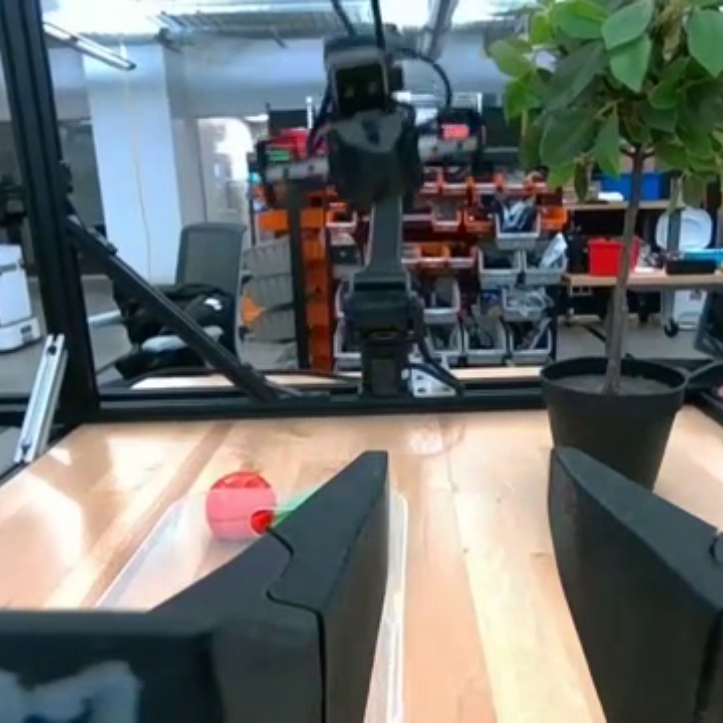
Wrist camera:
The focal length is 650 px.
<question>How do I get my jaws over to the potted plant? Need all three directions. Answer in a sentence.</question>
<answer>To touch the potted plant, the robot must shift its gripper 13.6 cm right, 7.9 cm up and 32.9 cm forward.</answer>
